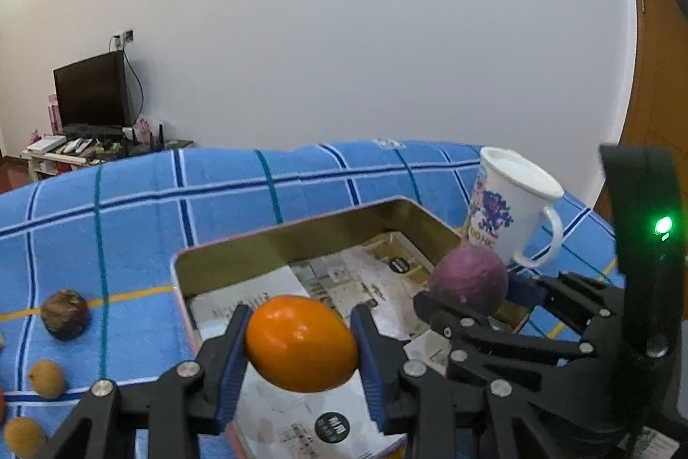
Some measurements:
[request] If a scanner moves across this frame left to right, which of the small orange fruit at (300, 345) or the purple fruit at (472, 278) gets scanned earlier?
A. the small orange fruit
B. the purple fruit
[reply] A.
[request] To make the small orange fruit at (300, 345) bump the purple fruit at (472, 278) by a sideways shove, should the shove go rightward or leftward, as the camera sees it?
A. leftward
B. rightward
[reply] B.
